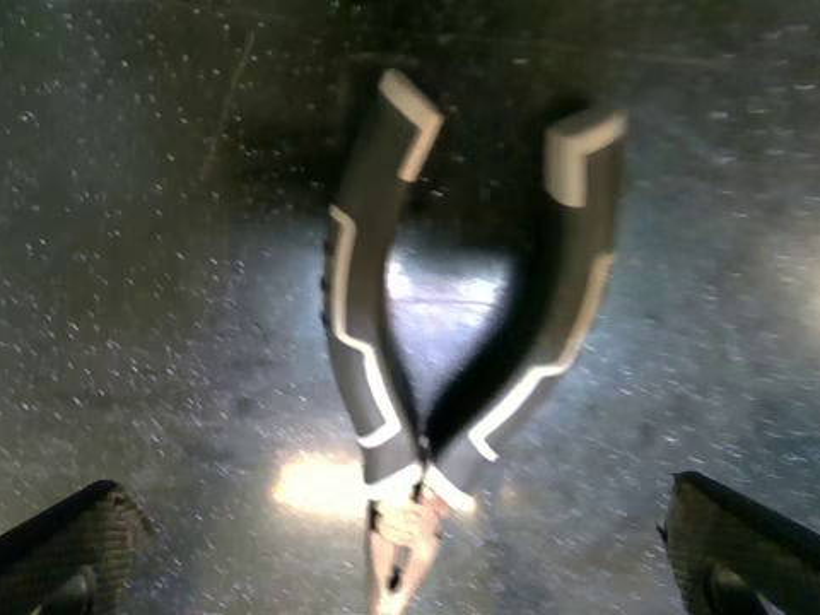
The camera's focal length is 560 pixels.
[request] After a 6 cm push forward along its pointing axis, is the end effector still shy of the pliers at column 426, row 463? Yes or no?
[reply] No
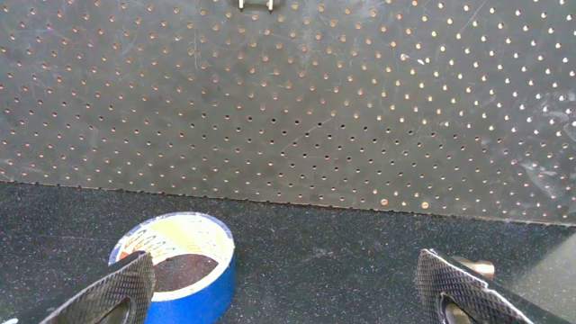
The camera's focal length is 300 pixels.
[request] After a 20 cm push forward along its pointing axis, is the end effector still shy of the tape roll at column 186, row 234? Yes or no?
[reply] No
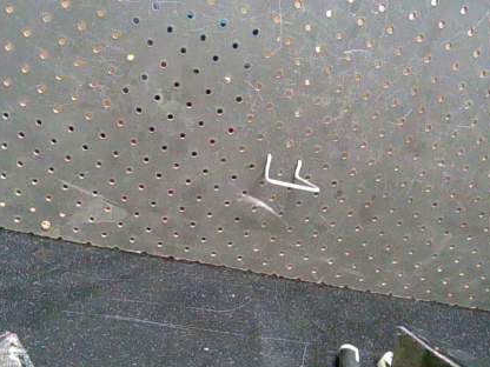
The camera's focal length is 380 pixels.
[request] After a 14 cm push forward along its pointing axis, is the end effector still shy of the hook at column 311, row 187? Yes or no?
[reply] Yes
